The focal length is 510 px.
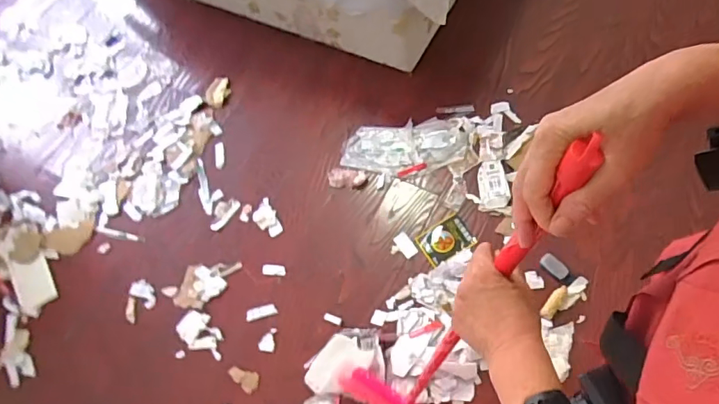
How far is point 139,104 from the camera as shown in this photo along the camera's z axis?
1672 mm

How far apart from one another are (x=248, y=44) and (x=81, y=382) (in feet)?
3.384

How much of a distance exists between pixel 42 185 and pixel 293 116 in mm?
720

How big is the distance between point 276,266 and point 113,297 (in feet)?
1.384

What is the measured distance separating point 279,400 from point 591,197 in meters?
1.063

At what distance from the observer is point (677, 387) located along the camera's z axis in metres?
0.238

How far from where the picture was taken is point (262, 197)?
142.7 cm

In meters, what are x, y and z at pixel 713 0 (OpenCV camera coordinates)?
(1.143, -0.656, 1.520)

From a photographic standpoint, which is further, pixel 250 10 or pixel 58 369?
pixel 250 10

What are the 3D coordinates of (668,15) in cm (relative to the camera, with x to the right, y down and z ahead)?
(98.5, -59.6, 151.9)

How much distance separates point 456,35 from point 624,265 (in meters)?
0.861

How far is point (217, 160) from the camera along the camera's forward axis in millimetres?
1531

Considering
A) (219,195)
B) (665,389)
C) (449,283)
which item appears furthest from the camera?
(219,195)

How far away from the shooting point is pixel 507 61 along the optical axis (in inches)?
56.20

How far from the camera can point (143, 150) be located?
5.249ft

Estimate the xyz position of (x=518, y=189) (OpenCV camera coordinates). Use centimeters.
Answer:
(11.7, -0.9, 35.9)

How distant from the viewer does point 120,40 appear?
1818mm

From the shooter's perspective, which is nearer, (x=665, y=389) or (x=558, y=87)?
(x=665, y=389)

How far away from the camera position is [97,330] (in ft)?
4.569

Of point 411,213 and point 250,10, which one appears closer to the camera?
point 411,213

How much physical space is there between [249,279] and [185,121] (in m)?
0.543

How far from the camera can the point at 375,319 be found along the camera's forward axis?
124.4 centimetres

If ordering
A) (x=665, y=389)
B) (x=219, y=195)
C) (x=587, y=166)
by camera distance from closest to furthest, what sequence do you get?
(x=665, y=389) < (x=587, y=166) < (x=219, y=195)
